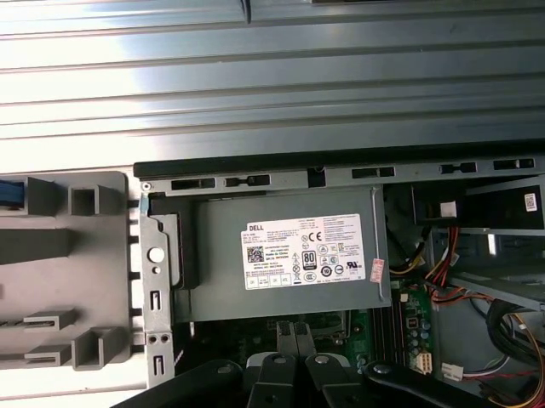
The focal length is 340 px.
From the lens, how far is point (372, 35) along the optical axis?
15.20 inches

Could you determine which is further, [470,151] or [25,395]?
[25,395]

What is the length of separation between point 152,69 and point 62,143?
12.9cm

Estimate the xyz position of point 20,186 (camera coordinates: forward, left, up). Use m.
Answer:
(0.323, 0.245, 0.021)

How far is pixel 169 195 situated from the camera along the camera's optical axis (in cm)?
20.6

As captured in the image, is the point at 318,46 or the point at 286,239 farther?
the point at 318,46

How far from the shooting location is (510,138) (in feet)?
1.26

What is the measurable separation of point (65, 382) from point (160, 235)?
11.12 inches

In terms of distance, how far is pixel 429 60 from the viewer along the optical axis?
386 mm

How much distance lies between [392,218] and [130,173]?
293mm

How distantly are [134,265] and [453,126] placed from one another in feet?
1.28

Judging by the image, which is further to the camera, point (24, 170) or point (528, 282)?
point (24, 170)

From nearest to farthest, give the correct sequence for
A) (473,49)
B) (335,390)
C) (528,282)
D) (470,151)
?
(335,390), (470,151), (528,282), (473,49)

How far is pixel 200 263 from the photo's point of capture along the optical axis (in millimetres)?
213

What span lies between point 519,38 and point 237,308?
17.49 inches

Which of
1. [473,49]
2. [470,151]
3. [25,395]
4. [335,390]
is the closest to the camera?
[335,390]

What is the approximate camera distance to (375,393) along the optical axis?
0.09 m

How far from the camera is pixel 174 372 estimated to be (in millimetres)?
198

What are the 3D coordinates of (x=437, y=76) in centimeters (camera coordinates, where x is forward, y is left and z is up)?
(38.5, -19.0, 15.2)

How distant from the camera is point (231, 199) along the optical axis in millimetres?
216

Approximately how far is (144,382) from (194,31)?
1.295 feet

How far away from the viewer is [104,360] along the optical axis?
322mm

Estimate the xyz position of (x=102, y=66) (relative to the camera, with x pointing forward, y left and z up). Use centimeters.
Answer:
(37.7, 19.2, 16.1)
